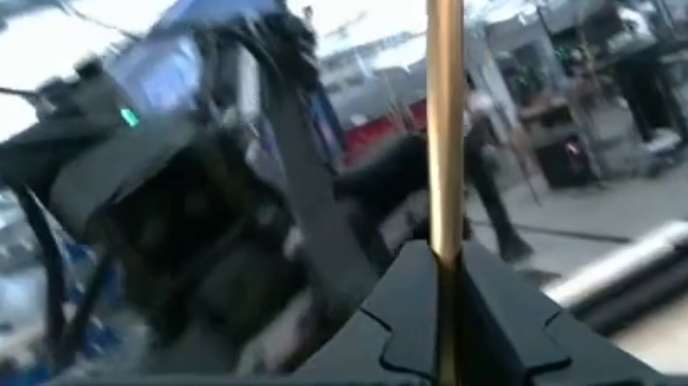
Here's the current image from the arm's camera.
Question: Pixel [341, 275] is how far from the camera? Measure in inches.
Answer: 7.1

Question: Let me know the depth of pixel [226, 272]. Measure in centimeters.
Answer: 20.3

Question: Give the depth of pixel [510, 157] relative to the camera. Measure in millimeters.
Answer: 4621

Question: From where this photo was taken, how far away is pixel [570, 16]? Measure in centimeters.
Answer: 435.9

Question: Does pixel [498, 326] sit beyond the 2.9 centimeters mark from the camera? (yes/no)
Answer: yes

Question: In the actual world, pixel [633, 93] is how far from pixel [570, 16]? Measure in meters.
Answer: 0.826

